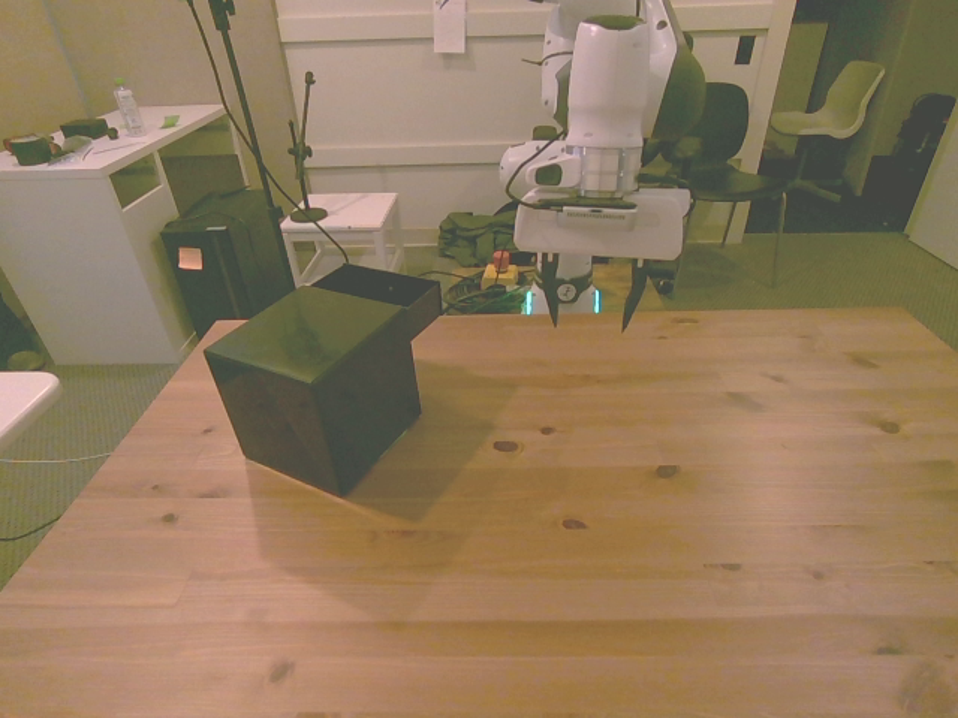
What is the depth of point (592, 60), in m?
0.600
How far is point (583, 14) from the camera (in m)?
0.806
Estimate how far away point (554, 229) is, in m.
0.699
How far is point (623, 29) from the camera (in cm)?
58.7
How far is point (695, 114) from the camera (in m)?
0.694
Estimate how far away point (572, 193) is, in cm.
67.5
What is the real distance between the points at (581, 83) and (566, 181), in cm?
10.0
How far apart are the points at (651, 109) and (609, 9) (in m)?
0.205
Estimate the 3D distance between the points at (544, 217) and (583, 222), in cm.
4.7
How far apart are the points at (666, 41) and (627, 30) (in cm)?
16.8
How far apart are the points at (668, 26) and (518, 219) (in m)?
0.312
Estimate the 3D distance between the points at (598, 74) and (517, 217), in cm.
17.6
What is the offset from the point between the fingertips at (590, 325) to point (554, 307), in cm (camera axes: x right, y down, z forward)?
-4.7, -2.2, -0.8
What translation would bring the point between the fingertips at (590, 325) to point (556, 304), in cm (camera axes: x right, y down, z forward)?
-4.5, -2.6, -1.0
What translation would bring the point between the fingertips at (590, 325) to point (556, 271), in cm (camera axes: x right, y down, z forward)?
-4.8, -6.5, -2.7
